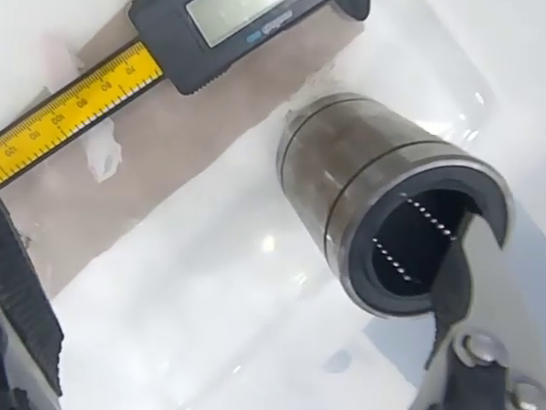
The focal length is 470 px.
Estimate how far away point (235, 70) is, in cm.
16.5
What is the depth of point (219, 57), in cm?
14.7
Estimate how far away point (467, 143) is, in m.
0.196
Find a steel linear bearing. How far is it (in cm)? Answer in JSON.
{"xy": [378, 189], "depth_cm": 11.6}
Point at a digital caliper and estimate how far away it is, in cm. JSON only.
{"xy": [233, 11], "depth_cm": 14.2}
